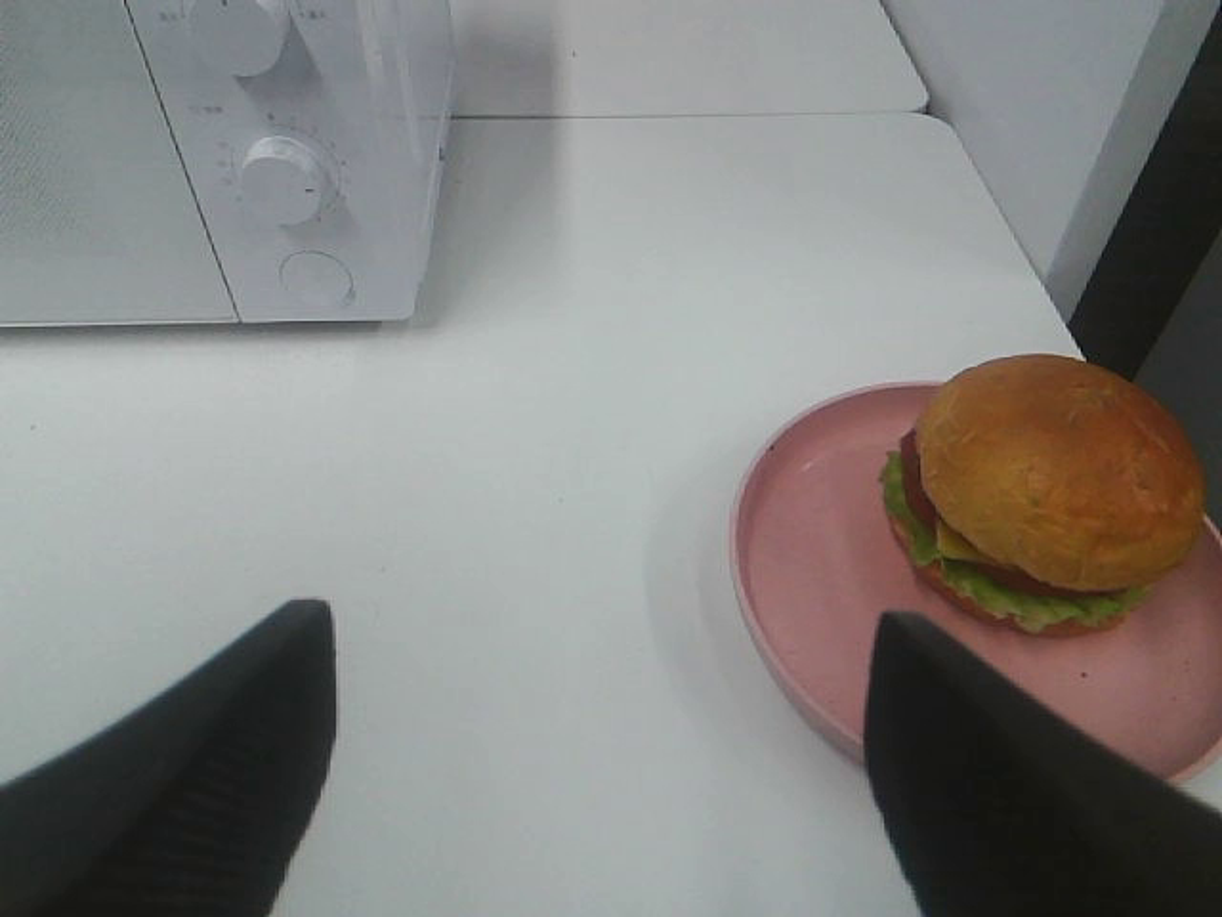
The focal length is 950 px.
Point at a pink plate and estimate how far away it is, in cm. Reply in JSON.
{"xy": [821, 568], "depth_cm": 41.0}
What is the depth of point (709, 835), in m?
0.338
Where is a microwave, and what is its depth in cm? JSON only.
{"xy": [218, 161], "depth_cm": 43.6}
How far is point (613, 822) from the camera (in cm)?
34.3
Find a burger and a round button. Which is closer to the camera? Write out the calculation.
Burger: at (1045, 486), depth: about 32.7 cm
Round button: at (316, 277), depth: about 48.9 cm
Depths: 32.7 < 48.9
Closer to the camera: burger
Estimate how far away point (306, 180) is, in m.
0.432
